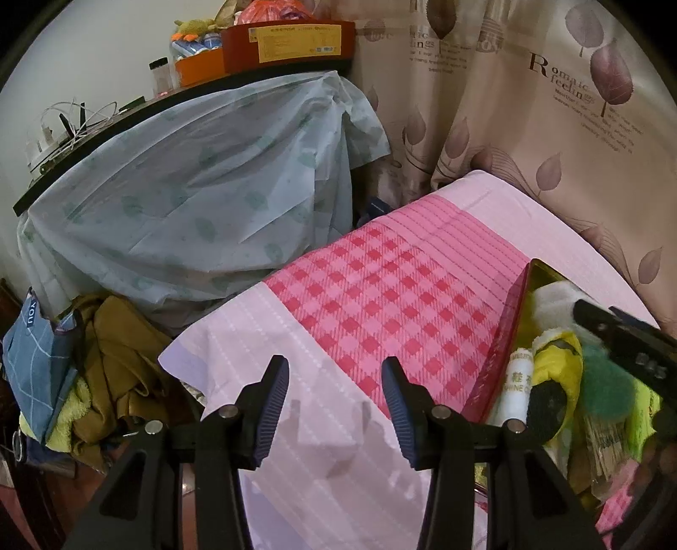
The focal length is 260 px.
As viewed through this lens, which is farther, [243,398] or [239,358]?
[239,358]

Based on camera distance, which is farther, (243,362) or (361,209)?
(361,209)

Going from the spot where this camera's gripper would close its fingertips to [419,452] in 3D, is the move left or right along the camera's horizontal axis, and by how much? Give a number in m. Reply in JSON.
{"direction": "right", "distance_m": 0.025}

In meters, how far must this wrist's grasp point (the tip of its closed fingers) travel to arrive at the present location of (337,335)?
0.091

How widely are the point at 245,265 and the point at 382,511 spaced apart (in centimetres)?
62.6

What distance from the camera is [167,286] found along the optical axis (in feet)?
1.857

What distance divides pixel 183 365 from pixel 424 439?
305 millimetres

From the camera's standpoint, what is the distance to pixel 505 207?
361mm

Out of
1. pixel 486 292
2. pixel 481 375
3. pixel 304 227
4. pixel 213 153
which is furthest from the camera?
pixel 304 227

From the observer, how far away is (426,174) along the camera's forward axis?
51.5 centimetres

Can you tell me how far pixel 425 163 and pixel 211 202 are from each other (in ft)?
1.645

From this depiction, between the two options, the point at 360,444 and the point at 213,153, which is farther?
the point at 213,153

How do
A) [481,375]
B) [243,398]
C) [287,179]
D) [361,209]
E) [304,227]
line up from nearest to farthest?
[243,398] → [481,375] → [287,179] → [304,227] → [361,209]

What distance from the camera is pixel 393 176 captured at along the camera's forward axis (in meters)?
0.692

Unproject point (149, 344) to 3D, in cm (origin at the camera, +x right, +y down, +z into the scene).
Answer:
(-42.6, 12.2, 48.2)

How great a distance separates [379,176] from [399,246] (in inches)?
21.46

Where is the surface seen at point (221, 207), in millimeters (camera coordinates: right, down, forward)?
(-276, -207, 569)

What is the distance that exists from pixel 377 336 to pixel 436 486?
0.573ft

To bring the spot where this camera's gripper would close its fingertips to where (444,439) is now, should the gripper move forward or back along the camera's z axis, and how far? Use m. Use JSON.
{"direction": "back", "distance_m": 0.068}

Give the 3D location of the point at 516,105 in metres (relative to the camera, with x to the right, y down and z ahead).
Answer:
(0.350, -0.357, 0.306)

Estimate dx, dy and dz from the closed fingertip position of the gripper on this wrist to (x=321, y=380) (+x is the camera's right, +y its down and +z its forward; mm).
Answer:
(-10, 36, 67)

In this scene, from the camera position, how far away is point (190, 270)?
57.9cm

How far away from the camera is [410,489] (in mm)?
141

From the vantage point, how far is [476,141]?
15.60 inches

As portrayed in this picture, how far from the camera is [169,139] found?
38.4 cm

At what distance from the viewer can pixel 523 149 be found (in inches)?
14.04

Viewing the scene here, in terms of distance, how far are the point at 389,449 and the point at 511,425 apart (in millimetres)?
123
